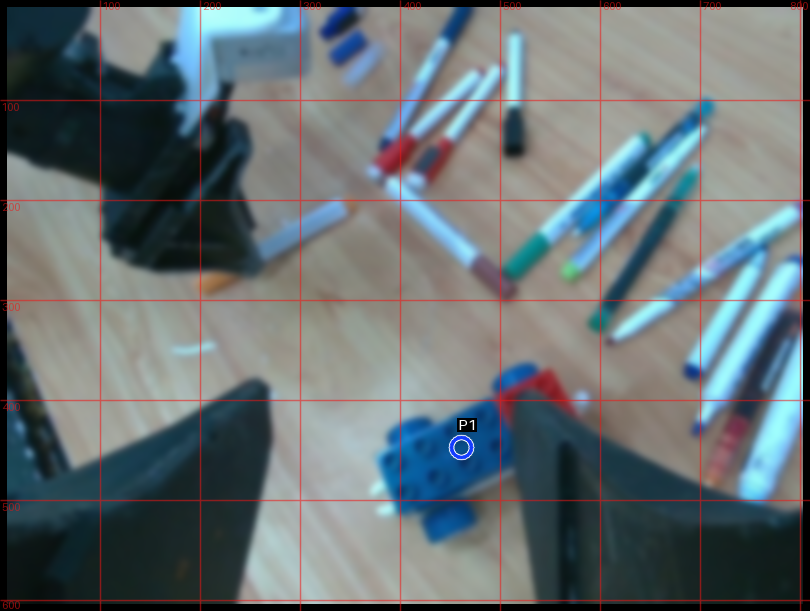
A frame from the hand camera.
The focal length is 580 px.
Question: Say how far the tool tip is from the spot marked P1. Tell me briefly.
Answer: Close to 5.2 in.

